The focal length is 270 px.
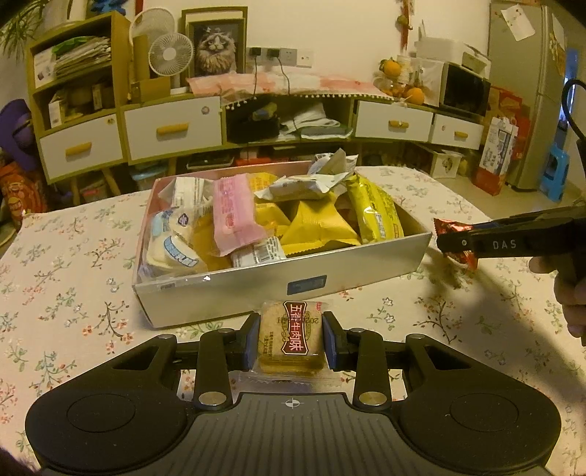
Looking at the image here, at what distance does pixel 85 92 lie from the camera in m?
0.707

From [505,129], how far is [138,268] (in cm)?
170.7

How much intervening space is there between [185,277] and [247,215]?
0.073 m

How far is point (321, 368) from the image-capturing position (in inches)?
4.87

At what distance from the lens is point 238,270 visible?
0.581 feet

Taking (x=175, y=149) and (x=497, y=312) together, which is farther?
(x=175, y=149)

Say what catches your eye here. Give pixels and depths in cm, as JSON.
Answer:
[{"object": "dark red label", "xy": [291, 335], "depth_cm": 12.5}, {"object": "silver box", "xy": [330, 273], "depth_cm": 20.8}]

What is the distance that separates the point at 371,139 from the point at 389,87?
0.382 m

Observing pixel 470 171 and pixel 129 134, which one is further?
pixel 470 171

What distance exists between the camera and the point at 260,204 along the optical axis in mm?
260

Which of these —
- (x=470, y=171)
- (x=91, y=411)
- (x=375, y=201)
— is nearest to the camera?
(x=91, y=411)

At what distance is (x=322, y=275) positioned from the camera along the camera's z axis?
0.677ft

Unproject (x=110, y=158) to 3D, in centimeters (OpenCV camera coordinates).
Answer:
(-68.8, -35.7, 81.2)

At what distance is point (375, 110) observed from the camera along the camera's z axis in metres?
1.028

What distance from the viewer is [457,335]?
192mm

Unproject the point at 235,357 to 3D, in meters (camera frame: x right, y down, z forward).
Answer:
(-0.022, 0.038, 0.095)

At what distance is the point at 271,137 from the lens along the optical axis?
997 mm

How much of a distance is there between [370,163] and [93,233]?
1.025 meters
